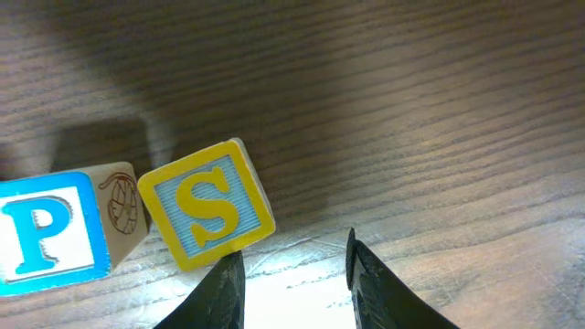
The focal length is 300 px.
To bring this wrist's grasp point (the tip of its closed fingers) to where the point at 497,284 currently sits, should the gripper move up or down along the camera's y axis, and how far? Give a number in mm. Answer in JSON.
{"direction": "down", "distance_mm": 20}

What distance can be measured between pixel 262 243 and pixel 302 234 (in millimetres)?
16

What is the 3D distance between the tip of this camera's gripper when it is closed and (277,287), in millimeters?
28

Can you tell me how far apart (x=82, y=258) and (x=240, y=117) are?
0.07m

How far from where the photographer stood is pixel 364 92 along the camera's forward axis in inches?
4.55

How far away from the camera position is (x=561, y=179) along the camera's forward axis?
13.0 centimetres

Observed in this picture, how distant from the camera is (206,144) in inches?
4.32

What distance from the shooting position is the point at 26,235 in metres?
0.08

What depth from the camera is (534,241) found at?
131 mm

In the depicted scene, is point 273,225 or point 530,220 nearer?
point 273,225

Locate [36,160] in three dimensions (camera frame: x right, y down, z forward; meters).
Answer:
(-0.089, -0.001, 0.103)

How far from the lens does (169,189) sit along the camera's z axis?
0.08 metres

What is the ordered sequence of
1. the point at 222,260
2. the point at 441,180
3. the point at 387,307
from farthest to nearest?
the point at 441,180
the point at 222,260
the point at 387,307

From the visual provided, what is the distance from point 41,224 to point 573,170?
0.652 ft

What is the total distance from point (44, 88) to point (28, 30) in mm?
19

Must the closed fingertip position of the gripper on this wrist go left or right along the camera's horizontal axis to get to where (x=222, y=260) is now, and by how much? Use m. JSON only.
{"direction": "left", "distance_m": 0.019}

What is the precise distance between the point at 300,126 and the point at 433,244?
0.08 metres

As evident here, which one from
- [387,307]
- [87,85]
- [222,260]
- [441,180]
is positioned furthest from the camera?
[441,180]

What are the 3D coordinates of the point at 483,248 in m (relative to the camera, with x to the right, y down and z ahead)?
(0.085, 0.037, 0.128)

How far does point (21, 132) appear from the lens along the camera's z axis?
0.10 meters

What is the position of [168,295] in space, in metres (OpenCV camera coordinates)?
(-0.047, 0.051, 0.113)

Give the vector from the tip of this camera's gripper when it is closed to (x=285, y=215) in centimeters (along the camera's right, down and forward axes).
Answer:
(-0.1, -1.4, 2.1)

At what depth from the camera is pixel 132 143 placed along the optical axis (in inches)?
4.19

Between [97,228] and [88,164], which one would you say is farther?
[88,164]

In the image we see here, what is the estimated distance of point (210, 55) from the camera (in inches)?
4.21

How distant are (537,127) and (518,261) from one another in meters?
0.06

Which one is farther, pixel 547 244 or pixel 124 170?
pixel 547 244
